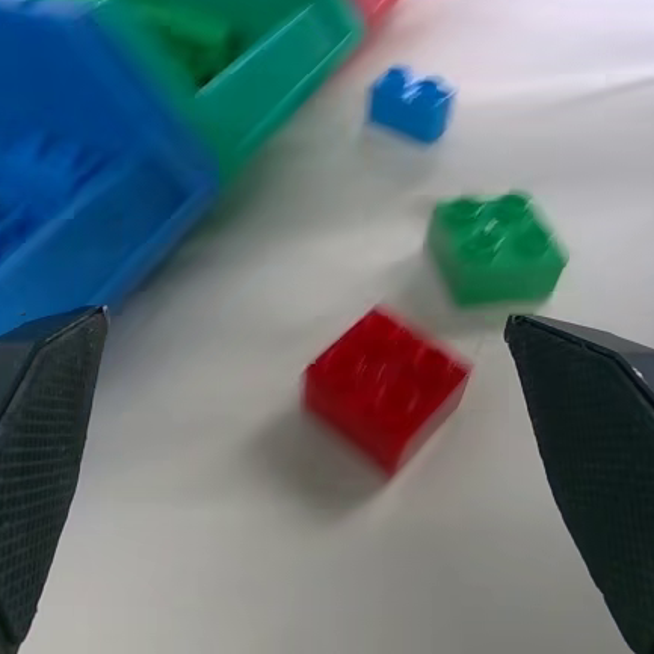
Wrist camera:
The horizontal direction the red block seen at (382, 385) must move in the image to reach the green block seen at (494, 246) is right.
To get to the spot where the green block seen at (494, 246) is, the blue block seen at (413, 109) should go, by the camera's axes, 1cm right, 6cm down and 7cm back.
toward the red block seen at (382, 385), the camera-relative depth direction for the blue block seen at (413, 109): closer
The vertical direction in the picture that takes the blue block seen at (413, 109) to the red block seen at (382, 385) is down.
